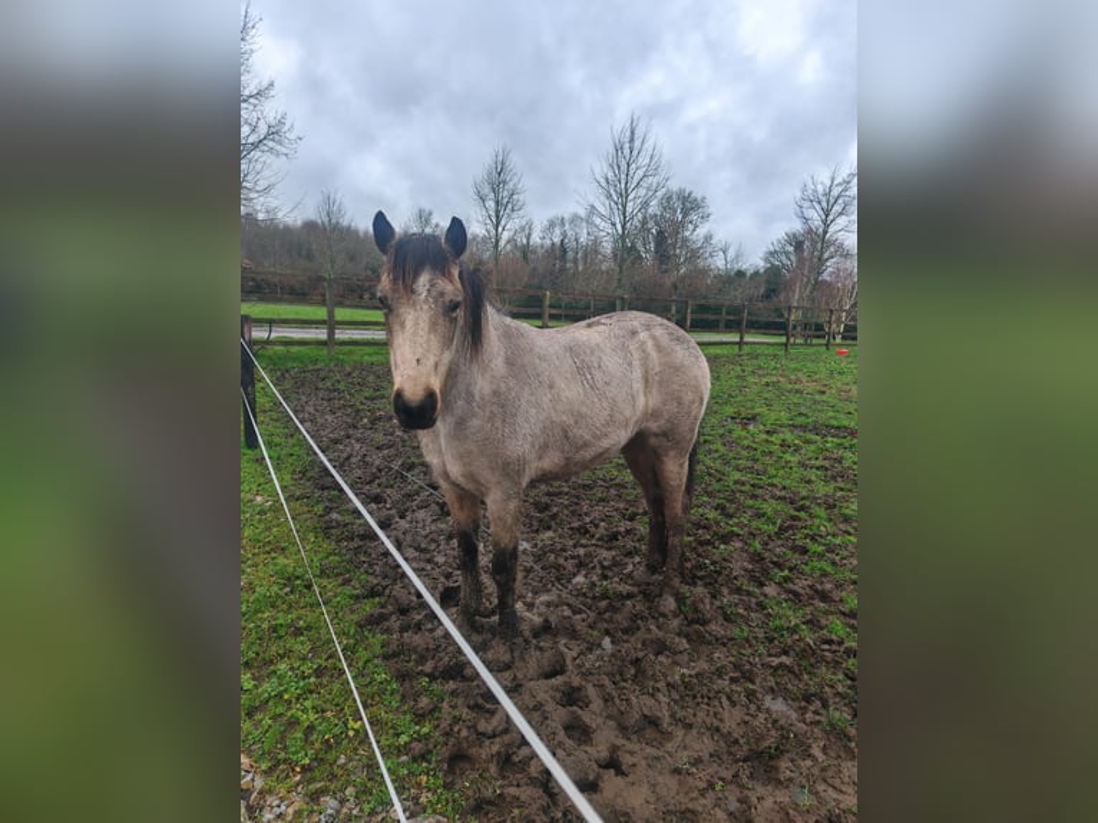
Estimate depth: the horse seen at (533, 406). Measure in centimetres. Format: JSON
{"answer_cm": 192}
